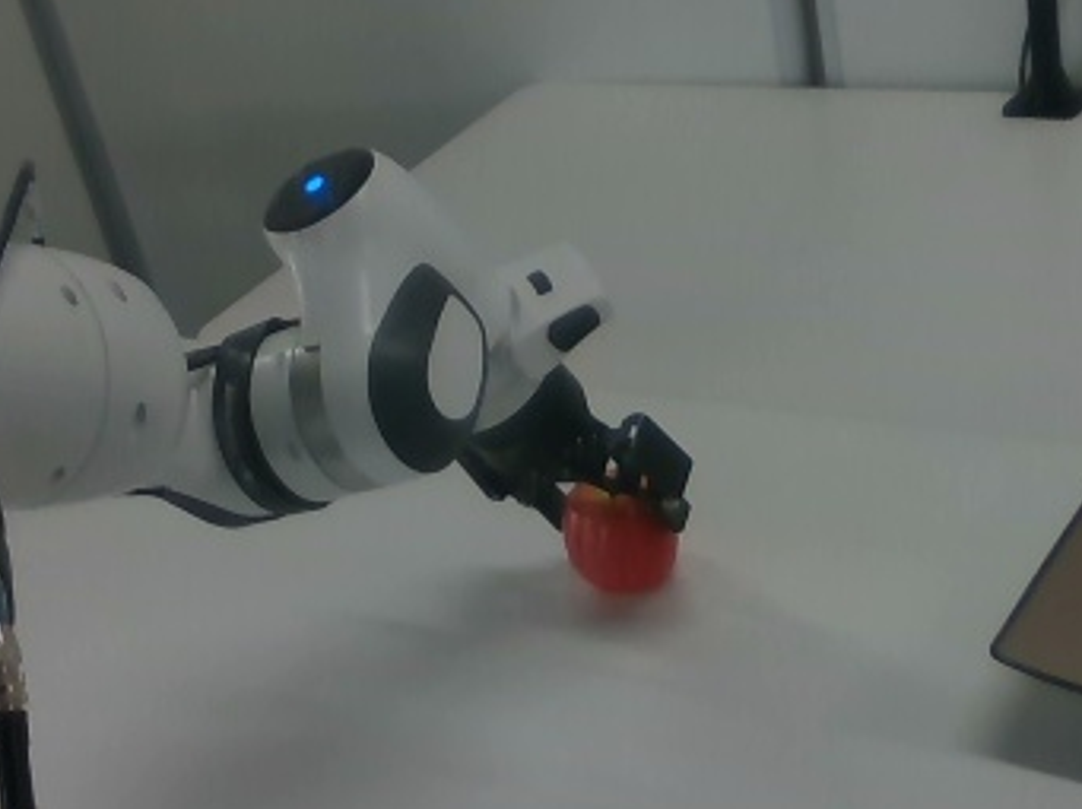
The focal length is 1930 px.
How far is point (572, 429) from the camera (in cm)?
115.5
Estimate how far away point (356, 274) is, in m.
0.99
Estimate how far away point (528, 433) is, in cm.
113.7
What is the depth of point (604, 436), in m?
1.17
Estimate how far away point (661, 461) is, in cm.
117.3
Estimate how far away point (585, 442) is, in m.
1.17
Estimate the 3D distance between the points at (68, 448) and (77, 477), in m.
0.02
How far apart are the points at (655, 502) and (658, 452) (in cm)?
4.5
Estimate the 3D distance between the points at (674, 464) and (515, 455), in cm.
10.5
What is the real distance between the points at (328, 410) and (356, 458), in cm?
2.9
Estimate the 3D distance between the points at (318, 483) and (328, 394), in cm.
5.6
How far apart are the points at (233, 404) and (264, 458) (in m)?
0.03
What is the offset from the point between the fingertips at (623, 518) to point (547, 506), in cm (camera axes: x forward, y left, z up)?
0.3, 5.0, 0.8
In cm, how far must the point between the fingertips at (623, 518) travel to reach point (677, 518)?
5.2
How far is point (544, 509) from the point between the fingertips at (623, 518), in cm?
5.2
